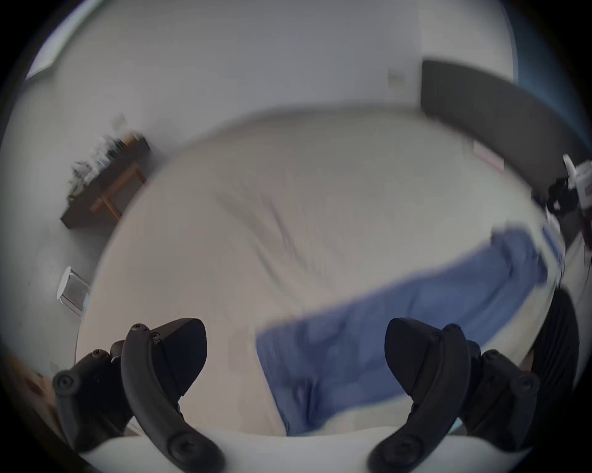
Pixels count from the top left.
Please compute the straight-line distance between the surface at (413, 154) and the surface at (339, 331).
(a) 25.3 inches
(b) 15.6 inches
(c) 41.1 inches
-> a
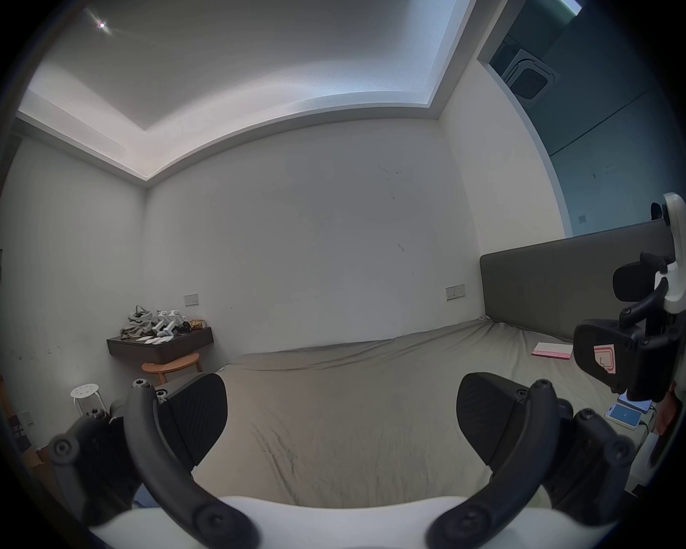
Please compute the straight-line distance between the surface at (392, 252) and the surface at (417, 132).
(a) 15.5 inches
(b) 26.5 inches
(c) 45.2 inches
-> c
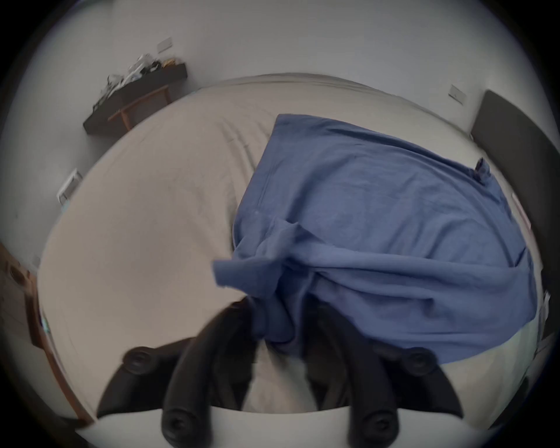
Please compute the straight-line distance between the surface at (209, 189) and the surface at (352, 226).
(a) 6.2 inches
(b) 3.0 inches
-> a
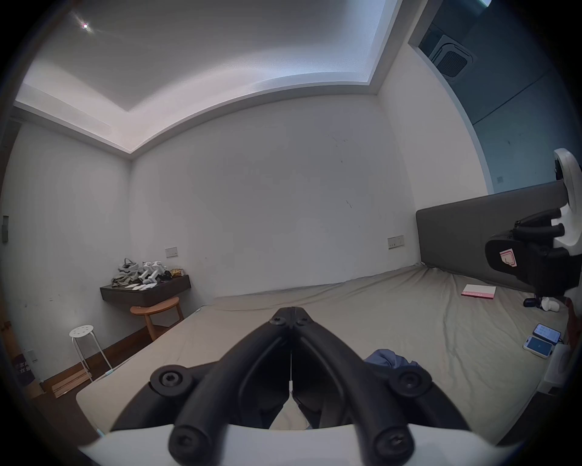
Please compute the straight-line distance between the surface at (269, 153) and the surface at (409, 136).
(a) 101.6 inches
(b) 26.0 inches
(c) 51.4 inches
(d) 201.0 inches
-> c
